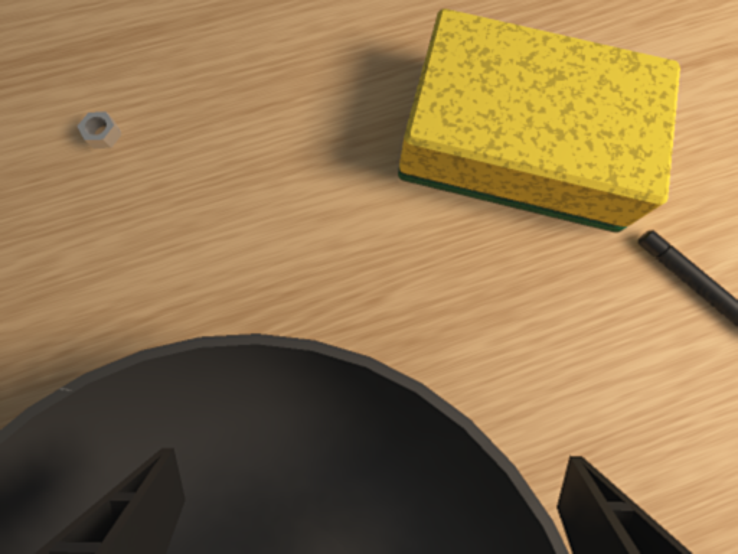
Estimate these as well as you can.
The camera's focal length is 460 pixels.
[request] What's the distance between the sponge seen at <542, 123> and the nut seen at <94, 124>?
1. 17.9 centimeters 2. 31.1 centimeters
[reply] 1. 17.9 centimeters
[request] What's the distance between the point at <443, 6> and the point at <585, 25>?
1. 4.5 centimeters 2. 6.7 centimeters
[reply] 2. 6.7 centimeters
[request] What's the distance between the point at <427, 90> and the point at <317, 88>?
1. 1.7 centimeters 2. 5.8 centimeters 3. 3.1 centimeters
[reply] 2. 5.8 centimeters
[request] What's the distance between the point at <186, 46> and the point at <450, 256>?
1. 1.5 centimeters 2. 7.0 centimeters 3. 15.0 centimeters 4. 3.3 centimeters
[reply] 3. 15.0 centimeters
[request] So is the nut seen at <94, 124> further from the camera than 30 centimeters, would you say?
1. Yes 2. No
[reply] 2. No
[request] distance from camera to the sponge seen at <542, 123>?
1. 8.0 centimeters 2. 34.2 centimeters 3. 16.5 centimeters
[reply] 3. 16.5 centimeters
